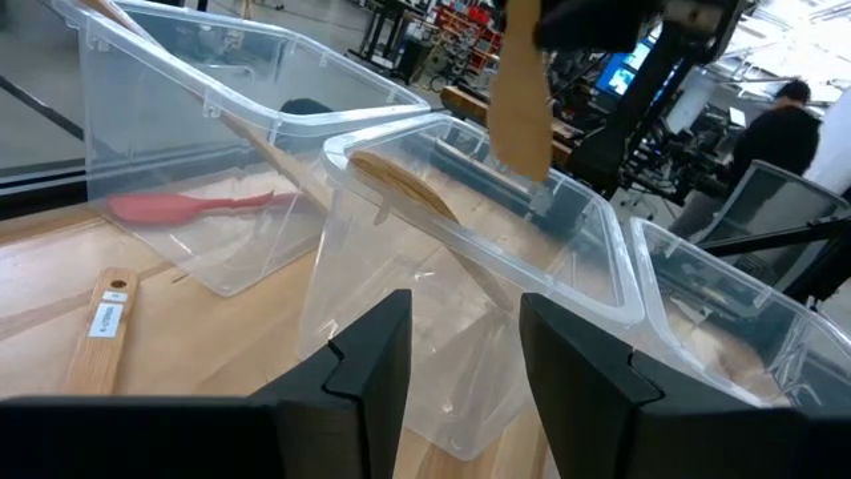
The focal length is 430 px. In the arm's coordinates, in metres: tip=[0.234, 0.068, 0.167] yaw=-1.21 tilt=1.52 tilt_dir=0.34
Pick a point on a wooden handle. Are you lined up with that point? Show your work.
Wooden handle: pixel (93, 371)
Going straight down, the gripper lands: below the image
Gap right in the image ≈ -0.138 m
Gap up in the image ≈ 0.093 m
Image right, in the arm's axes = (cos(yaw), sin(yaw)) = (cos(-1.21), sin(-1.21)) = (0.353, -0.936)
Image up, in the arm's axes = (-sin(yaw), cos(yaw)) = (0.936, 0.353)
Move = gap right × image right + gap up × image up = -0.138 × (0.353, -0.936) + 0.093 × (0.936, 0.353) = (0.038, 0.162) m
Target = tip + move = (0.234, 0.068) + (0.038, 0.162) = (0.272, 0.230) m
Length of the move = √(0.038² + 0.162²) = 0.166 m
Lined up (within 0.02 m)? 0.166 ≥ 0.02, so no
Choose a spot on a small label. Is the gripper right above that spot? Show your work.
Small label: pixel (108, 317)
Going straight down, the gripper lands: below the image
Gap right in the image ≈ -0.155 m
Gap up in the image ≈ 0.129 m
Image right, in the arm's axes = (cos(yaw), sin(yaw)) = (cos(-1.21), sin(-1.21)) = (0.353, -0.936)
Image up, in the arm's axes = (-sin(yaw), cos(yaw)) = (0.936, 0.353)
Move = gap right × image right + gap up × image up = -0.155 × (0.353, -0.936) + 0.129 × (0.936, 0.353) = (0.066, 0.191) m
Target = tip + move = (0.234, 0.068) + (0.066, 0.191) = (0.300, 0.259) m
Length of the move = √(0.066² + 0.191²) = 0.202 m
Lined up (within 0.02 m)? 0.202 ≥ 0.02, so no
